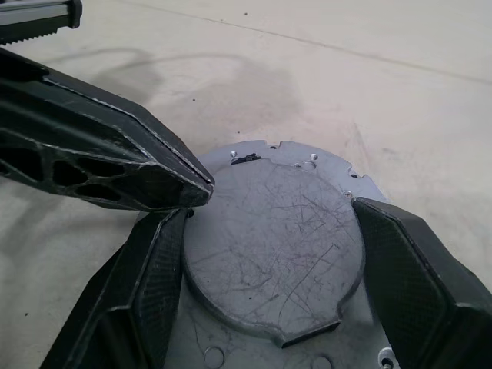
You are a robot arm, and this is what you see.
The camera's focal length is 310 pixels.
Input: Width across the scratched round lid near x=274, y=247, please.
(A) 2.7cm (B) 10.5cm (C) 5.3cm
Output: C
